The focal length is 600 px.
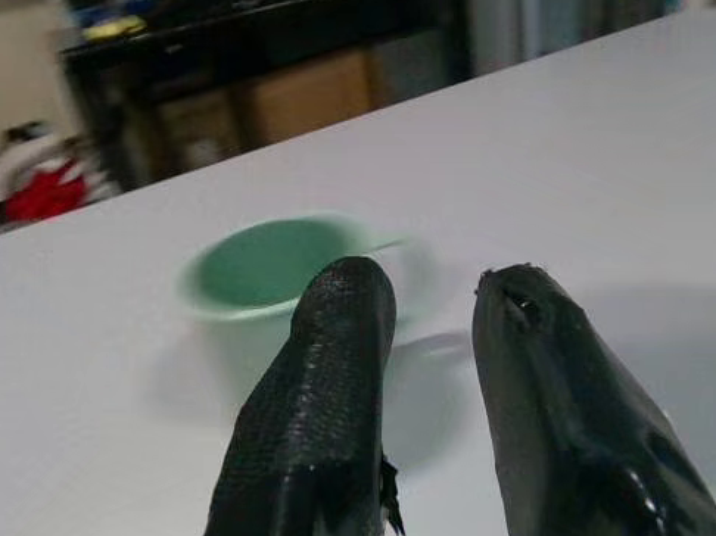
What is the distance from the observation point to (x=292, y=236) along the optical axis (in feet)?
1.004

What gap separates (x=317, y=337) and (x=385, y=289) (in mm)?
22

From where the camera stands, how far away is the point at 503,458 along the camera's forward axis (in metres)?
0.084

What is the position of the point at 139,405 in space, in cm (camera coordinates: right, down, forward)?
(-11.3, 7.1, 32.1)

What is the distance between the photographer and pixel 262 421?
0.210 feet

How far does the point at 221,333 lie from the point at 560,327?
0.196 metres

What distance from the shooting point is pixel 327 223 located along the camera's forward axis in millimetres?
296

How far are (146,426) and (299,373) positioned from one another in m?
0.267

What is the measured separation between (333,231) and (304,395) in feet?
0.760

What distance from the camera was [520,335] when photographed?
77 mm

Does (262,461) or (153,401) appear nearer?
(262,461)

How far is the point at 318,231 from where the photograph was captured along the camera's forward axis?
30.0 cm

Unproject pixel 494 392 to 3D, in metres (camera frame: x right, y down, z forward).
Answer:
(0.020, 0.018, 0.088)

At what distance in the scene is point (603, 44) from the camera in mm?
841

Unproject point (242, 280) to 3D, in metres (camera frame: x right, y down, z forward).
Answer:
(-0.057, 0.006, 0.302)

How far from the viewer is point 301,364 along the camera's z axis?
0.069 meters

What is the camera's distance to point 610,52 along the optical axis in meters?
0.819

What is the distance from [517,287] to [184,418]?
0.258m
